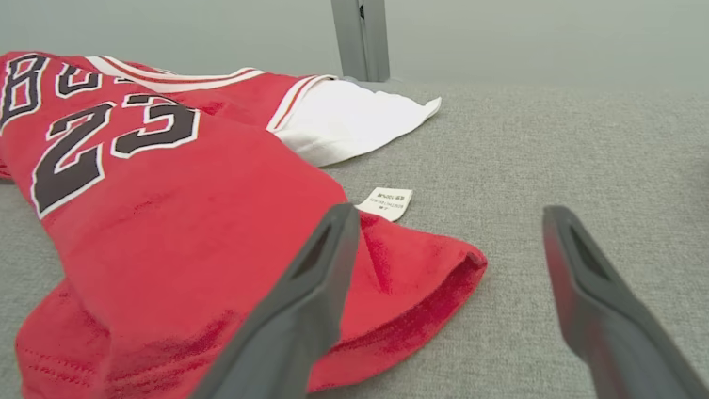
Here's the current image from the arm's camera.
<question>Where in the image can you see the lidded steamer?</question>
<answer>No lidded steamer in view</answer>
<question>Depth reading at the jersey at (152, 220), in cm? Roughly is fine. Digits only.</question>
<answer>22</answer>
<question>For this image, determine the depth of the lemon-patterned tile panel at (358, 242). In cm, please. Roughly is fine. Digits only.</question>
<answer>No lemon-patterned tile panel in this image</answer>
